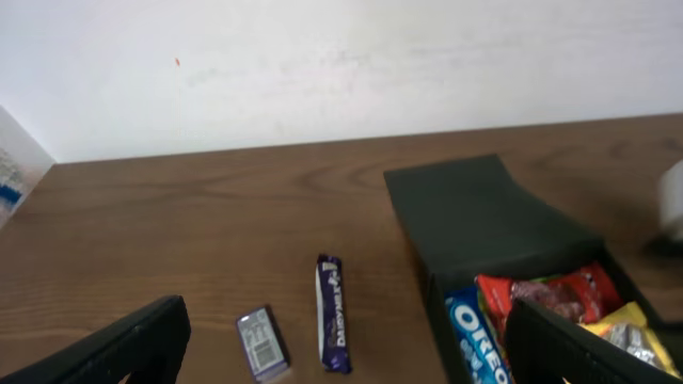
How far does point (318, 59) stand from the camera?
0.580 meters

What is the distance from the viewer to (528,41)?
56.7 centimetres

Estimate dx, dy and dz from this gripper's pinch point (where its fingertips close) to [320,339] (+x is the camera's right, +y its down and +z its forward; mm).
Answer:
(-27, 135, 301)

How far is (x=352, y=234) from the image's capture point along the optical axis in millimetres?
513

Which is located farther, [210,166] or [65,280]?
[210,166]

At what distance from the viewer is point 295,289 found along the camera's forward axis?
0.462 meters

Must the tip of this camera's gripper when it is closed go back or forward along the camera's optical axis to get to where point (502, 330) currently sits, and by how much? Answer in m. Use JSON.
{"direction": "forward", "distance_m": 0.256}

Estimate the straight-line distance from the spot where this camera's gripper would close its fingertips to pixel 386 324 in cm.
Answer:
35.1

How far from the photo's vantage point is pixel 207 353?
16.34 inches

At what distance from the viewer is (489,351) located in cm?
34.4

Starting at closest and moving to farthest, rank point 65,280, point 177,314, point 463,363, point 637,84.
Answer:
1. point 177,314
2. point 463,363
3. point 65,280
4. point 637,84

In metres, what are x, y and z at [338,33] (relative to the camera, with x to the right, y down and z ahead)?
(-0.009, -0.255, 0.553)

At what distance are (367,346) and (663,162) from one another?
1.821ft

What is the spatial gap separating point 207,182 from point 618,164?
690 millimetres

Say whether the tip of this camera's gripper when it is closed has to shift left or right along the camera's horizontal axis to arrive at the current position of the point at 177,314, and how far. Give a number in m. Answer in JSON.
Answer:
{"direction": "left", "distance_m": 0.043}

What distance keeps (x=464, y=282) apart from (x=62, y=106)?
0.743 meters

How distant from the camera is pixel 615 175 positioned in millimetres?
542

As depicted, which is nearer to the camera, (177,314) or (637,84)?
(177,314)

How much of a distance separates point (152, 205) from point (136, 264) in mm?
117

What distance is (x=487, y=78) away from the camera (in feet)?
1.998

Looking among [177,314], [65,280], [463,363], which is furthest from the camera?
[65,280]

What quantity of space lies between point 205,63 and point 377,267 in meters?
0.438

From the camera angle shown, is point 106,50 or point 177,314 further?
point 106,50

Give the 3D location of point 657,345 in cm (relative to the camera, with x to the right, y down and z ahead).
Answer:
(28.4, 13.8, 31.1)

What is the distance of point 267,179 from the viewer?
60.7cm

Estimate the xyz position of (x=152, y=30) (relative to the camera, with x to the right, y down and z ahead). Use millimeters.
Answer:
(-306, -257, 544)

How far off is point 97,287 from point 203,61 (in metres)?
0.386
